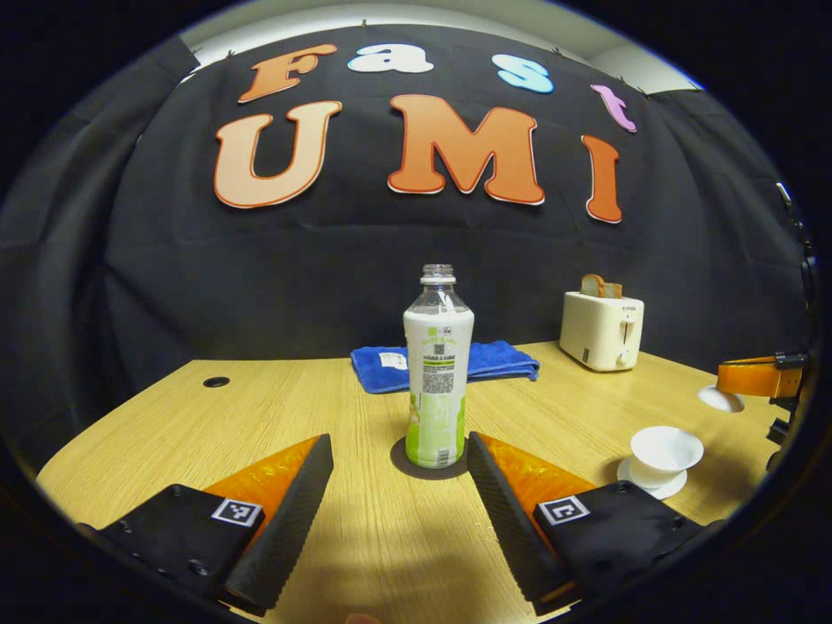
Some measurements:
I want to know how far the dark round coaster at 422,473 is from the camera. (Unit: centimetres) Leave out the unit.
25.9

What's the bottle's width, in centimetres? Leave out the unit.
5.0

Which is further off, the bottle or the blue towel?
blue towel

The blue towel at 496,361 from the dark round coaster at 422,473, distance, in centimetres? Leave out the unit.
33.1

